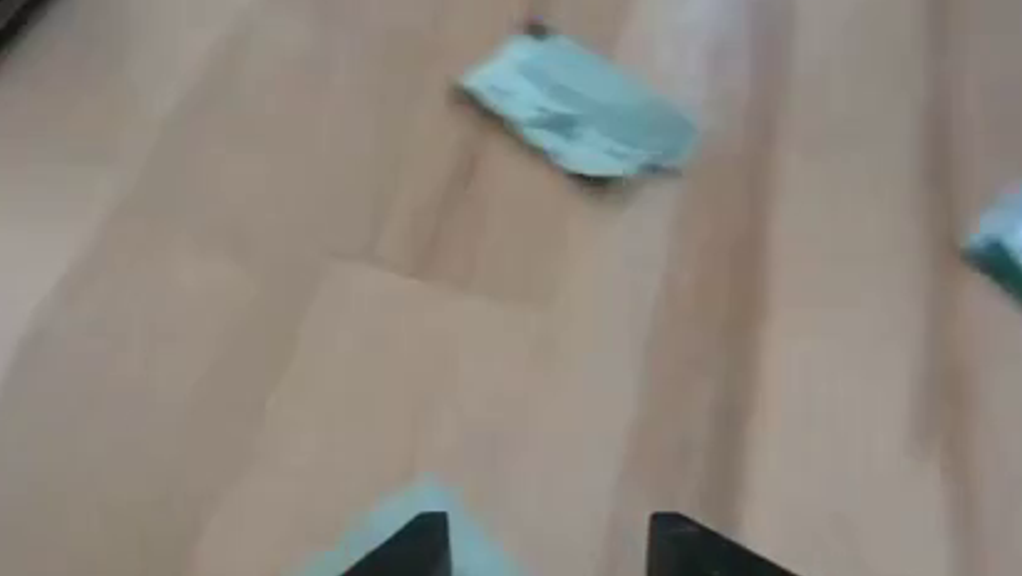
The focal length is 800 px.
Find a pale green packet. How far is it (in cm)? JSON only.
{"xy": [608, 130], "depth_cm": 19.4}
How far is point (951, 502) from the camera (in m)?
0.16
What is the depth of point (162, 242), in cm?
16.4
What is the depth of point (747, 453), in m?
0.16
